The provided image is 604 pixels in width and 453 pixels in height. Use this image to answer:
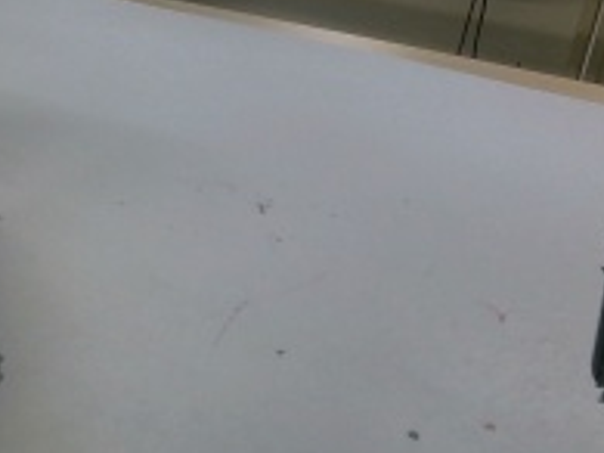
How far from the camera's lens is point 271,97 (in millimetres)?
388

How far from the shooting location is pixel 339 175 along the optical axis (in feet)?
1.024

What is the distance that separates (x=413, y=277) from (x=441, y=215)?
48mm

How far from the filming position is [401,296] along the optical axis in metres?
0.239

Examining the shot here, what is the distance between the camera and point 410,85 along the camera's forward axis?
0.417 m

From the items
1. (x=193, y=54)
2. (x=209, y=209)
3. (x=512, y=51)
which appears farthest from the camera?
(x=512, y=51)

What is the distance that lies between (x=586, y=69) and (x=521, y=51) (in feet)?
0.432

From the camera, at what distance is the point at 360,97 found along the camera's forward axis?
39.6cm

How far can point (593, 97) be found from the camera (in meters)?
0.478

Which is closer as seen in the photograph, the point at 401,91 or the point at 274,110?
the point at 274,110

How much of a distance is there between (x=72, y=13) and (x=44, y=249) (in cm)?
32.7

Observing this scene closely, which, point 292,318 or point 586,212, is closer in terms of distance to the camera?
point 292,318

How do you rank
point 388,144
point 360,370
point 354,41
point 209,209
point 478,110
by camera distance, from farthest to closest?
point 354,41 → point 478,110 → point 388,144 → point 209,209 → point 360,370

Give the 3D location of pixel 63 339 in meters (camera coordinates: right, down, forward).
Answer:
(-0.075, 0.036, 0.205)

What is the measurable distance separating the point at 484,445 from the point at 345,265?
8.6 centimetres

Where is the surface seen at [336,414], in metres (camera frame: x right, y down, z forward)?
(0.009, 0.052, 0.191)

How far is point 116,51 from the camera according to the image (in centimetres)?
44.3

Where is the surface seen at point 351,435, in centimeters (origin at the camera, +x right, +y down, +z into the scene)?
(1.3, 5.6, 18.4)

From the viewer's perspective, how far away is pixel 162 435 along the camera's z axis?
0.178 m

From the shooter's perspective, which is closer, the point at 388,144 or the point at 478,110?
the point at 388,144

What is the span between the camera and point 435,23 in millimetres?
1491

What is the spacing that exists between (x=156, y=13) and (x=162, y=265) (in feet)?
1.105

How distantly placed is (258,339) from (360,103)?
208mm
